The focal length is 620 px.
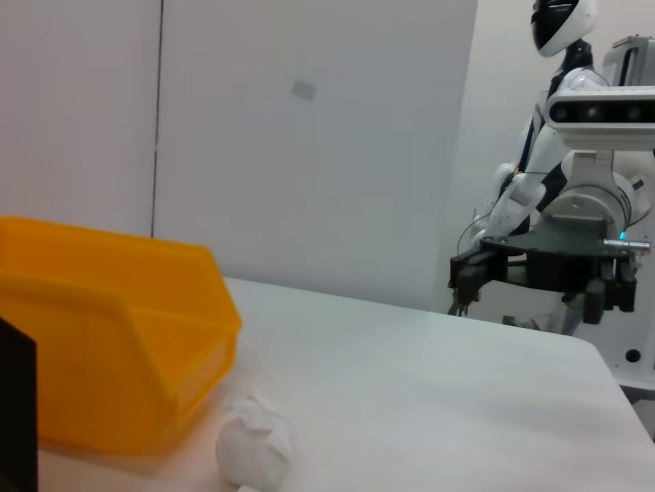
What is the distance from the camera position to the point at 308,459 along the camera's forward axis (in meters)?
0.446

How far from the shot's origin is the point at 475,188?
2397mm

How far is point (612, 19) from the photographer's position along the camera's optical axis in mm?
2265

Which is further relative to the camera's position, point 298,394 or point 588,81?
point 588,81

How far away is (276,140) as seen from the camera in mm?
833

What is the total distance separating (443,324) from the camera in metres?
0.764

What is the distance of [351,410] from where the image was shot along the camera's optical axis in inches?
20.68

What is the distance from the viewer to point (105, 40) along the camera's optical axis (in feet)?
2.325

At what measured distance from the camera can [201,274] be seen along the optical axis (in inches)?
19.93

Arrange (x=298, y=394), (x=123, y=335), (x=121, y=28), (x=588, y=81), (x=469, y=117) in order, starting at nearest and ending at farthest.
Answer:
(x=123, y=335) < (x=298, y=394) < (x=121, y=28) < (x=588, y=81) < (x=469, y=117)

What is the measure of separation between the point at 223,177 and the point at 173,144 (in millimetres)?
82

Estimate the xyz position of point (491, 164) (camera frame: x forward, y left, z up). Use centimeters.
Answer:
(237.5, -64.8, 31.9)

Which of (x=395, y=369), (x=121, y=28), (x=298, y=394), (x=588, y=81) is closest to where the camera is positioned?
(x=298, y=394)

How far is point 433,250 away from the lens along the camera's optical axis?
2.727 ft

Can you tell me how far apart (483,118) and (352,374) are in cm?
194.2

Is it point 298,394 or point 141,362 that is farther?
point 298,394

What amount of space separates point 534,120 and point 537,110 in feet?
0.137

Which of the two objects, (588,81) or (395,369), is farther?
(588,81)

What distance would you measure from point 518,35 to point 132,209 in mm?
1883

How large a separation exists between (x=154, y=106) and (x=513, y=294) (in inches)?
76.92

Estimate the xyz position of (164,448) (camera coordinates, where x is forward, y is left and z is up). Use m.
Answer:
(0.440, 0.110, -0.140)

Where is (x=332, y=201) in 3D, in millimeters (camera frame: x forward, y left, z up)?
(838, -15, 64)

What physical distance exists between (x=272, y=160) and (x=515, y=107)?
1.731m
